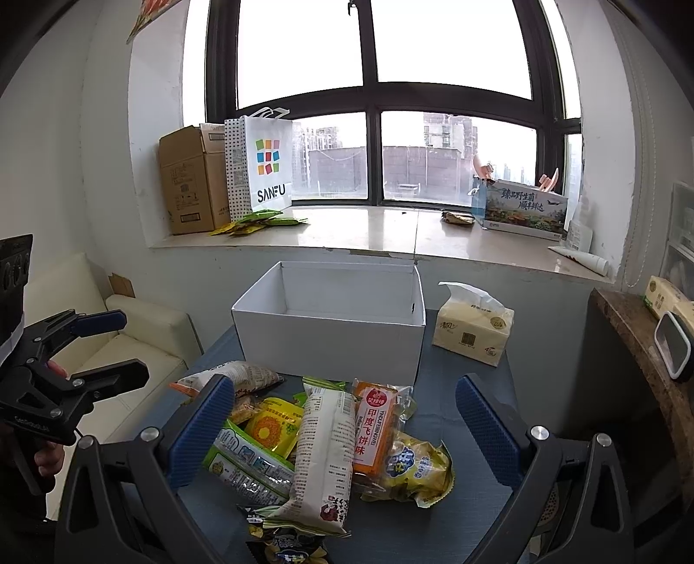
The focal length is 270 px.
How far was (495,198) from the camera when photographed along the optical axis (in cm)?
67.4

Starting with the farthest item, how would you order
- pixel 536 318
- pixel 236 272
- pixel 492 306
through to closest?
pixel 236 272
pixel 536 318
pixel 492 306

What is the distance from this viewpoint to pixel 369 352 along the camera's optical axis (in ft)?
1.224

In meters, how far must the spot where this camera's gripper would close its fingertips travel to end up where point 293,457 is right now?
0.216

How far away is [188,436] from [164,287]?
100.2 cm

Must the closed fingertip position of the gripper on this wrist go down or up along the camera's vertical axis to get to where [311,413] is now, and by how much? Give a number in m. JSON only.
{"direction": "down", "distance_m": 0.085}

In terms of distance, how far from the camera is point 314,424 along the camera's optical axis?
25.2 cm

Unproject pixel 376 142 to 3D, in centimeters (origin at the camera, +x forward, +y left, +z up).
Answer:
(92.1, -13.5, 62.5)

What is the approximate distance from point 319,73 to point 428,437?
4.198ft

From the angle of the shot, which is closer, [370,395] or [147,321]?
[370,395]

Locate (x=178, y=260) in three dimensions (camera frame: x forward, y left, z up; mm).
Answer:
(758, 543, 129)

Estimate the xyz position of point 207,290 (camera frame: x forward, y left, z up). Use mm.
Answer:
(773, 426, 30)

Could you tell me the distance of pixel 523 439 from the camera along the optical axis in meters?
0.060

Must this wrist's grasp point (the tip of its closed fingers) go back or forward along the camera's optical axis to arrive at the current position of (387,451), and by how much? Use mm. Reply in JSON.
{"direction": "forward", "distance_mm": 135}

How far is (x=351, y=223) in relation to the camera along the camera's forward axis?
30.60 inches

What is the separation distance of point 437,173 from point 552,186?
46.9 cm

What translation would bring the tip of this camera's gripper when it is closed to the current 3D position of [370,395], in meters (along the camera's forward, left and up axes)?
(0.196, -0.035, -0.087)

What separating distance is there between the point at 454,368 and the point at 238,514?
39.5 centimetres

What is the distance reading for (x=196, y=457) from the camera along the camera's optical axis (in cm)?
7.0

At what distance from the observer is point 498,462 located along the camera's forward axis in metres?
0.066

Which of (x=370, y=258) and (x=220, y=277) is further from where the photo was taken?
(x=220, y=277)

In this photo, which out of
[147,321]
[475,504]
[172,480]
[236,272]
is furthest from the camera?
[147,321]

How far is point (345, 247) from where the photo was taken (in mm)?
591

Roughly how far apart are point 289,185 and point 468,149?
0.770 metres

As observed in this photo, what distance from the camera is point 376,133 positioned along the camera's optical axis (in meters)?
0.903

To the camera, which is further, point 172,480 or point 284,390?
point 284,390

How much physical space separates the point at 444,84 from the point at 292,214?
0.798m
